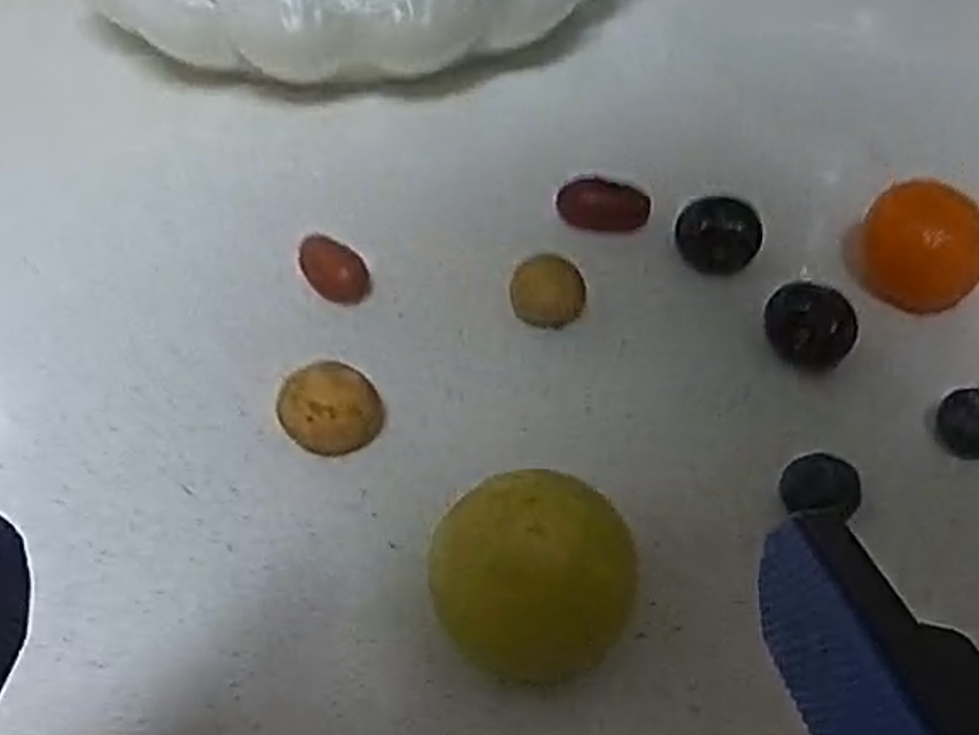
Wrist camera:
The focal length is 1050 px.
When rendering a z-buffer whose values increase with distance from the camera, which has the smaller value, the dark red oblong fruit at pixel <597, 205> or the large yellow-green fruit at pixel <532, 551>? the large yellow-green fruit
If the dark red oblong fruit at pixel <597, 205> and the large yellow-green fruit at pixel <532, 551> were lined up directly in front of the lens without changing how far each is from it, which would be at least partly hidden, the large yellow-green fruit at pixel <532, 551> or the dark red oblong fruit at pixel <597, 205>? the dark red oblong fruit
